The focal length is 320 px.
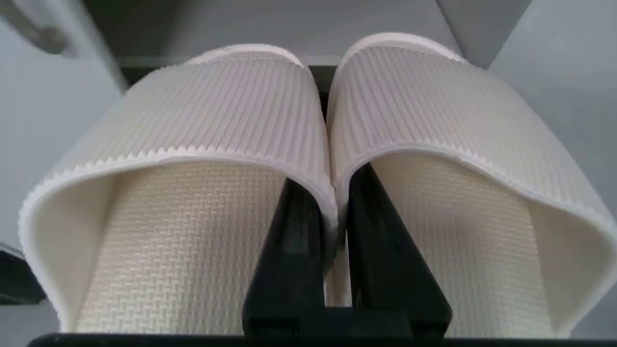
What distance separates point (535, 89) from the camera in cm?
51.4

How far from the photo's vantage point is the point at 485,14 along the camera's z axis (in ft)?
1.351

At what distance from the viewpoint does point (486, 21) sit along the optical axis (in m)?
0.418

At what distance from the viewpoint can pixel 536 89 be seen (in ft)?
1.688

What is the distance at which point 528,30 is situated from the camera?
0.434 meters

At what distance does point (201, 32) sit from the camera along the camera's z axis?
15.83 inches

